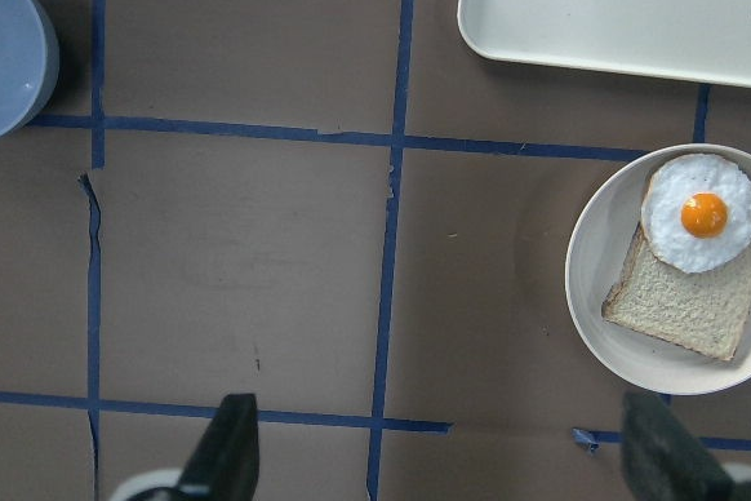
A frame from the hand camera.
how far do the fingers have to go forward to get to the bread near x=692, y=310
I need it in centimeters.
30.5

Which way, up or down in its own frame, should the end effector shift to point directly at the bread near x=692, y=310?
down

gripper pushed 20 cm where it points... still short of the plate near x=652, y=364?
yep

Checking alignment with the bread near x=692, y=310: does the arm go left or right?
right

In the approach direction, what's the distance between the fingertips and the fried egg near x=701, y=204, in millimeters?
291

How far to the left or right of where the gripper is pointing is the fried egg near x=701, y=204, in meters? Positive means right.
0.223

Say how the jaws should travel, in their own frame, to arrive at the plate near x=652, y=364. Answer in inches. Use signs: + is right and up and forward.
(7.9, -4.5, 12.3)

